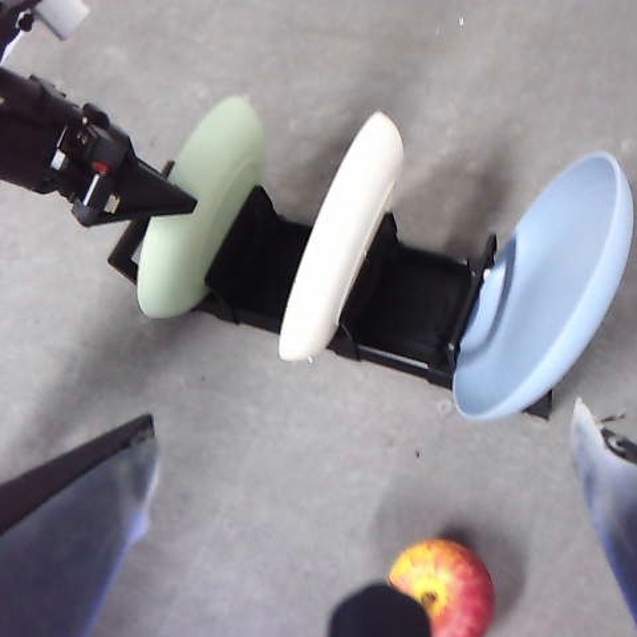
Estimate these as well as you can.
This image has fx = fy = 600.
**How far vertically does the apple at column 443, row 584 sit from the gripper's forward line, in the gripper's own frame?**
down: 21.9 cm

**How far ahead, along the approach direction, is the apple at column 443, row 584 from the gripper fingers?**
about 17.3 cm

**What's the sideways correction so the jaws line up with the apple at column 443, row 584?**
right: 4.6 cm

